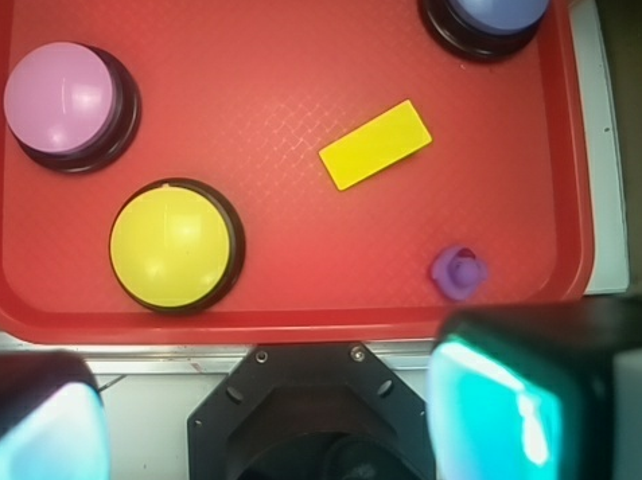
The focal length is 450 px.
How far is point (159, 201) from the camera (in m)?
0.260
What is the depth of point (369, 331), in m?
0.280
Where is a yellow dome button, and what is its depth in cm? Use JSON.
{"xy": [172, 245], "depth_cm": 25.8}
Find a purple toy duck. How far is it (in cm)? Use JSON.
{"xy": [459, 273], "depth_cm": 28.4}
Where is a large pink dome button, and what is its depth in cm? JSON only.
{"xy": [65, 102], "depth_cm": 26.5}
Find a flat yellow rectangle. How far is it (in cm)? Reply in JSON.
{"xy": [377, 145], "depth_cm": 28.3}
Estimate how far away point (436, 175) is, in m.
0.299
